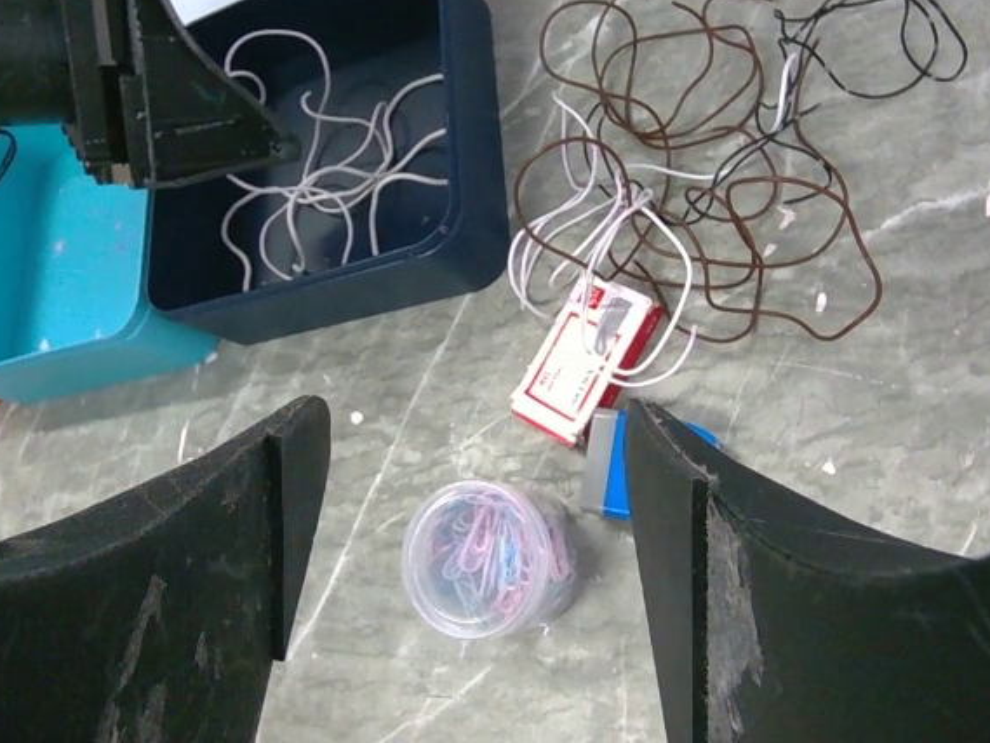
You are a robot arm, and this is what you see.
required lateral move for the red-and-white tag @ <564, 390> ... right
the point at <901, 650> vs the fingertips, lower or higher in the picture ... lower
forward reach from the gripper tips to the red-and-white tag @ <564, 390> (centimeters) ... 10.7
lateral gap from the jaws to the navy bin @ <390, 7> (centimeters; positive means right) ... -6.2
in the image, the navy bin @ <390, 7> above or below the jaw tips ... above
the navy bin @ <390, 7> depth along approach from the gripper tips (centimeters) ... 34.1
